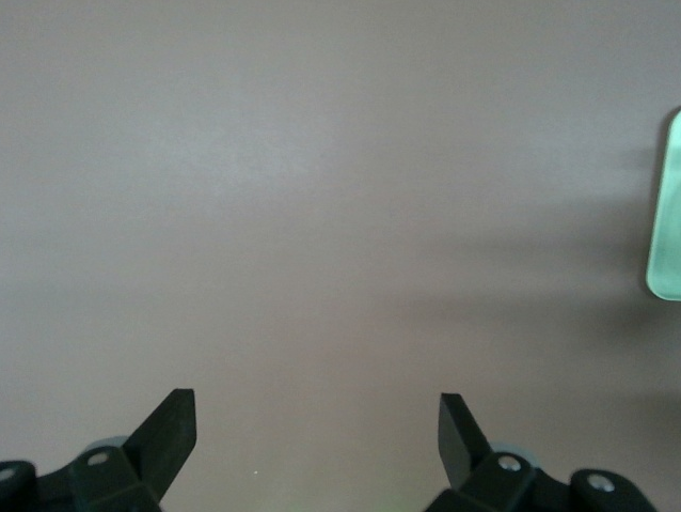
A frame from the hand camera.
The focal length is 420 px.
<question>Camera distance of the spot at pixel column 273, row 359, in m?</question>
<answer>Maybe 0.63 m.</answer>
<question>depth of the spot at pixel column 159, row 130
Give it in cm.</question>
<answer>60 cm or so.</answer>
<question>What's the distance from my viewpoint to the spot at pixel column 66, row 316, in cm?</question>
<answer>It's roughly 65 cm from the lens.</answer>
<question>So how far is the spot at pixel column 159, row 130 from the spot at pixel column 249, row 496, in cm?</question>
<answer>About 59 cm apart.</answer>
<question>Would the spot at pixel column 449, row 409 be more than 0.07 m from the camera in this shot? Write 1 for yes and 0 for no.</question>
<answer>1</answer>
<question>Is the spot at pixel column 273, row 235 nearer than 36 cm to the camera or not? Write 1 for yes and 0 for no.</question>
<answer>0</answer>
